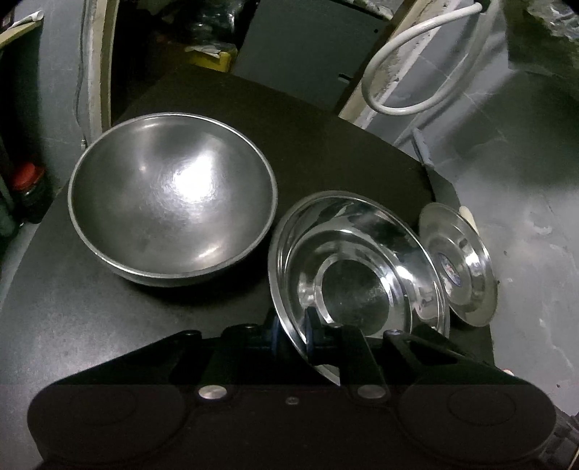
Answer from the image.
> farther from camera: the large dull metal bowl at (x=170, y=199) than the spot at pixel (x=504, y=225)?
No.
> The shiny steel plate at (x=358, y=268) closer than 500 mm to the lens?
Yes.
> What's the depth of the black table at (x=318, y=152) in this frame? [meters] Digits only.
0.298
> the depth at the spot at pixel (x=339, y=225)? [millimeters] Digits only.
223
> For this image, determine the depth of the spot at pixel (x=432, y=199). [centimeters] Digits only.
36.1
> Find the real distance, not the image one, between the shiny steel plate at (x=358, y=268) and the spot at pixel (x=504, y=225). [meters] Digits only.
0.268
